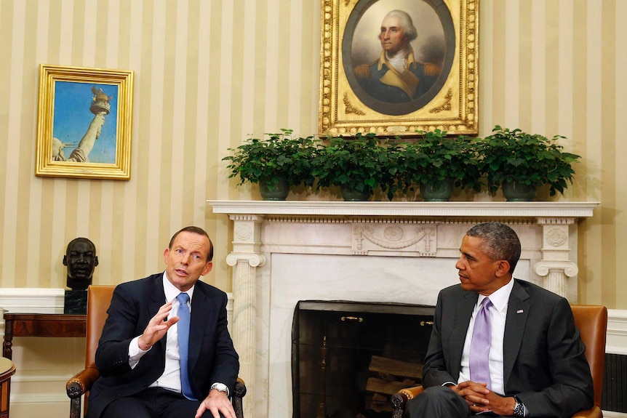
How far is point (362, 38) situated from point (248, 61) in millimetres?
951

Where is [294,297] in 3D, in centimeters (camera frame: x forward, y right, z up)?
(448, -15, -70)

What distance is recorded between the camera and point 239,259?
4359mm

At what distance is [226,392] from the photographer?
265 cm

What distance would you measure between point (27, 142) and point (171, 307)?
9.84ft

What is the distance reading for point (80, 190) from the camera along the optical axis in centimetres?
466

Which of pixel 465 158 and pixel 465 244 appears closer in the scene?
pixel 465 244

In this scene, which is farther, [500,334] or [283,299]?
[283,299]

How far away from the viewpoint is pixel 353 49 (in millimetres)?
4531

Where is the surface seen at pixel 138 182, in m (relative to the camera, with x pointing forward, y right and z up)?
(4.70, -1.44, 0.22)

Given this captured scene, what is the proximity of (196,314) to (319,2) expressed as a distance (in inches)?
116

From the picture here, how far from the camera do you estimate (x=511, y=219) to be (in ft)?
13.3

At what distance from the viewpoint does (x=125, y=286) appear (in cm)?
275

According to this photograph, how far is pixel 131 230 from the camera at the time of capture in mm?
4688

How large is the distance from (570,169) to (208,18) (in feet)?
10.0

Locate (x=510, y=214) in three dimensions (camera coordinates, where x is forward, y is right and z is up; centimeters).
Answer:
(390, 135, -3)

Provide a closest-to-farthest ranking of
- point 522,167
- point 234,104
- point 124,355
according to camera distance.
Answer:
point 124,355, point 522,167, point 234,104

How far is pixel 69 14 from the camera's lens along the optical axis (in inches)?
186

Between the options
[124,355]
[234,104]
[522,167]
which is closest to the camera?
[124,355]

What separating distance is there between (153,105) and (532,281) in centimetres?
325

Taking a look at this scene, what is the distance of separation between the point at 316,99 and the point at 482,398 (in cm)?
284

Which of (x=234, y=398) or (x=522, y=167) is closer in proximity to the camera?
(x=234, y=398)

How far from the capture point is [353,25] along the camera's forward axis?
14.9ft
